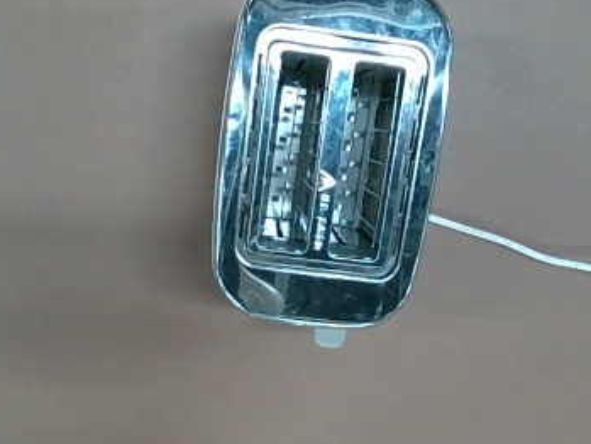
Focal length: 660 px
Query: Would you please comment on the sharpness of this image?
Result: Slightly soft and grainy
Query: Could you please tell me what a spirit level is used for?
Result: A spirit level is used to check whether a surface is perfectly horizontal or vertical.
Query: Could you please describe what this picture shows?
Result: A shiny metallic two-slot toaster with a white cord is seen from above on a plain brownish surface.
Query: Which is closer: the toaster located at [334, 166], the spot at [26, 295]?
Result: The toaster located at [334, 166].
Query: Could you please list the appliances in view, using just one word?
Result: Toaster
Query: Which is the more distant of the spot at [46, 177] and the spot at [339, 12]?
Result: The spot at [46, 177].
